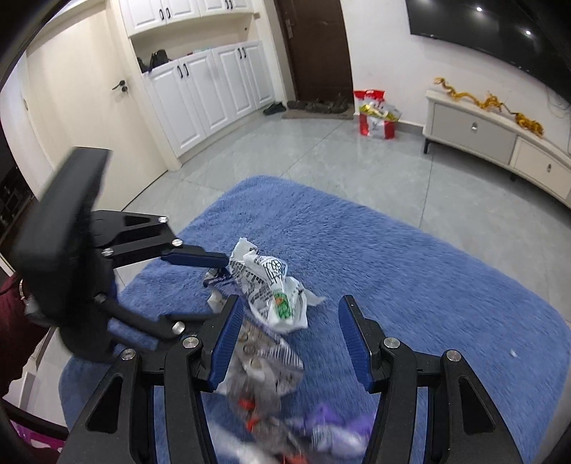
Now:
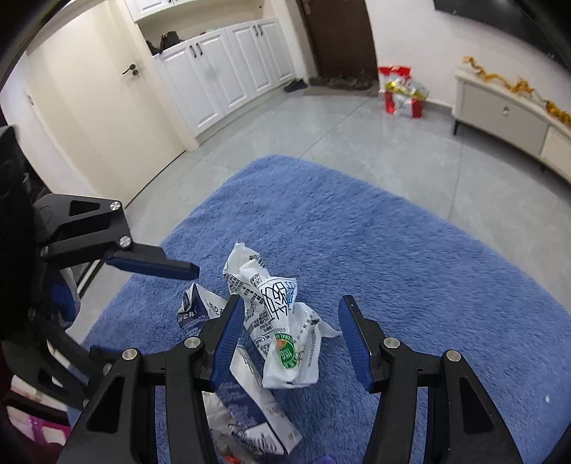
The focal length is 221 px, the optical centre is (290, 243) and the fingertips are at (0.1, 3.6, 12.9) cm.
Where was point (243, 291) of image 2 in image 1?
[245, 274]
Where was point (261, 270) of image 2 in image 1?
[259, 256]
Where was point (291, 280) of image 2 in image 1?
[283, 260]
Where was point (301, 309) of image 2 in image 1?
[291, 281]
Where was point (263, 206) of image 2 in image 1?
[255, 216]
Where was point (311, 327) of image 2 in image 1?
[299, 294]
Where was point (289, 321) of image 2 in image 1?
[282, 287]
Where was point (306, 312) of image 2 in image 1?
[295, 283]
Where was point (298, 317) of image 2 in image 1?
[290, 287]
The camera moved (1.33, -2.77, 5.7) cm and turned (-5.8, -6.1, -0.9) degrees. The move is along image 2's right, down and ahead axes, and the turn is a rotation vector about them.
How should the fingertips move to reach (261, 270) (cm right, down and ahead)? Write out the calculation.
In image 1: (259, 256)
Lens distortion: small
With the camera's turn undone = (259, 256) rotated by (5.8, 6.1, 0.9) degrees = (283, 233)
Parallax in y = 233 - 270 = -37 px
Pixels from centre = 233 - 243 = -10 px
Depth = (focal length * move down - pixels from centre * move ahead) / parallax = (221 * (-2.77) - (-10) * 5.7) / (-37) = (-612.17 - (-57)) / (-37) = -555.17 / (-37) = 15.0 cm
Right of the camera = (x - centre x) * depth / focal length = (261 - 290) * 15.0 / 221 = -2.0 cm
Down from the camera = (y - centre y) * depth / focal length = (270 - 243) * 15.0 / 221 = 1.8 cm
From the fingertips = (right, down, depth) - fingertips = (-2.0, 1.8, 15.0) - (0.1, 3.6, 12.9) = (-2.1, -1.8, 2.1) cm
Between the fingers? no
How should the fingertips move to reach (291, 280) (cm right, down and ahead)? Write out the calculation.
In image 1: (283, 260)
Lens distortion: small
With the camera's turn undone = (283, 260) rotated by (5.8, 6.1, 0.9) degrees = (306, 238)
Parallax in y = 238 - 280 = -42 px
Pixels from centre = 238 - 243 = -5 px
Depth = (focal length * move down - pixels from centre * move ahead) / parallax = (221 * (-2.77) - (-5) * 5.7) / (-42) = (-612.17 - (-28.5)) / (-42) = -583.67 / (-42) = 13.9 cm
Right of the camera = (x - centre x) * depth / focal length = (291 - 290) * 13.9 / 221 = 0.1 cm
Down from the camera = (y - centre y) * depth / focal length = (280 - 243) * 13.9 / 221 = 2.3 cm
From the fingertips = (right, down, depth) - fingertips = (0.1, 2.3, 13.9) - (0.1, 3.6, 12.9) = (0.0, -1.3, 1.0) cm
Between the fingers? maybe
